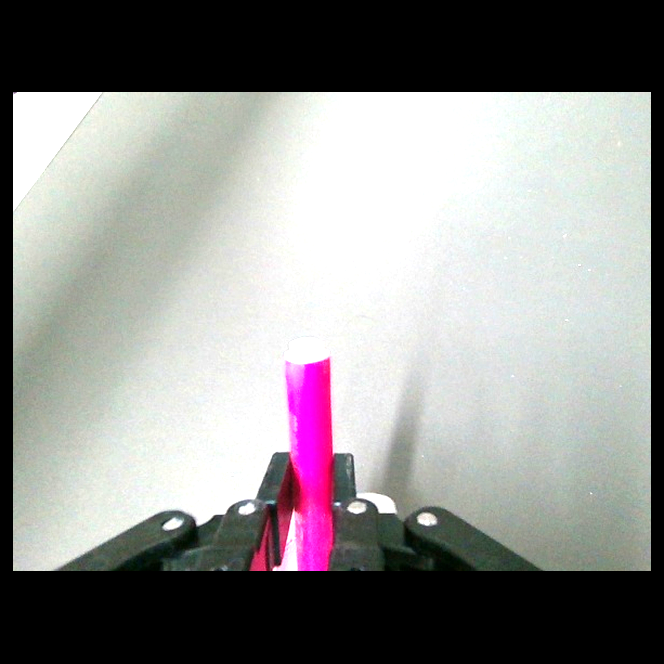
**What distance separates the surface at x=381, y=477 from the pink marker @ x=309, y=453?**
approx. 13.7 cm

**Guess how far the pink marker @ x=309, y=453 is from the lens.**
approx. 14.2 cm

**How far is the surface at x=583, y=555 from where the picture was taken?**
approx. 23.0 cm

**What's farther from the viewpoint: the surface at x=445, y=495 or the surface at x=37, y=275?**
the surface at x=37, y=275

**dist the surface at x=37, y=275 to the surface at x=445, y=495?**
approx. 38.6 cm

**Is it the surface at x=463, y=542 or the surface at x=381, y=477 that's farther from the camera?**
the surface at x=381, y=477

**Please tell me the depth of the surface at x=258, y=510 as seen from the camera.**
approx. 11.8 cm

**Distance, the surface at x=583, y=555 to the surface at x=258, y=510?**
approx. 21.2 cm

